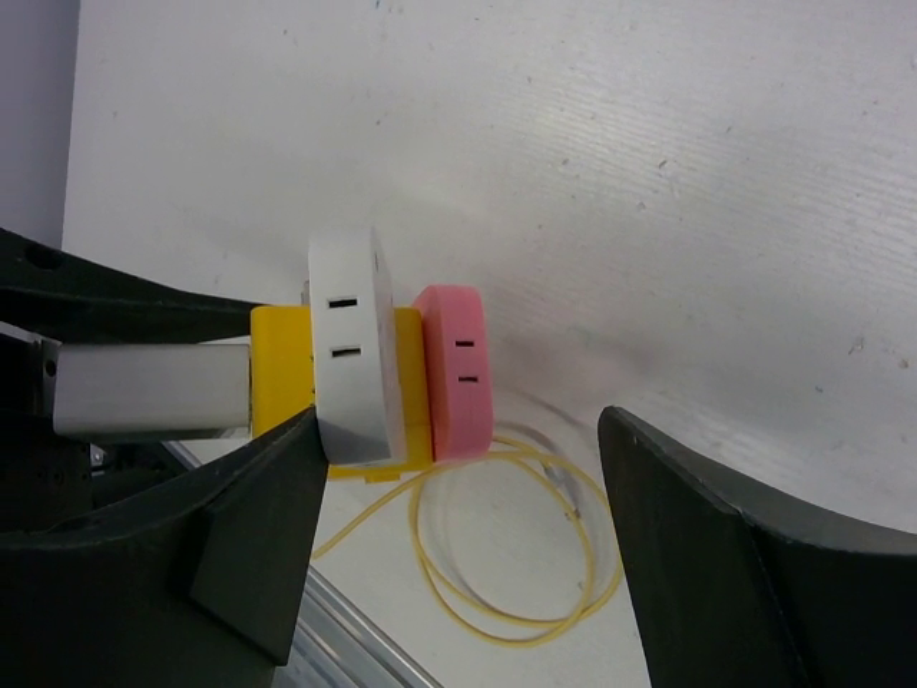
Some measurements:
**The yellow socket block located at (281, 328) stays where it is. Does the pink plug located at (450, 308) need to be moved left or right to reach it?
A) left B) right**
A

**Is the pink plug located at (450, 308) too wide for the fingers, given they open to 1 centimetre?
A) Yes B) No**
A

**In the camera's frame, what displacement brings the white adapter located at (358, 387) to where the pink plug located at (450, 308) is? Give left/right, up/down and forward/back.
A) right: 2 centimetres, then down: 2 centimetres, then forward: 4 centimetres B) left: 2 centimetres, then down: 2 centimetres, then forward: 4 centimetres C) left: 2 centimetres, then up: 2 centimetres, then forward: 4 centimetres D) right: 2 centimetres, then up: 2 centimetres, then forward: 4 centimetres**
D

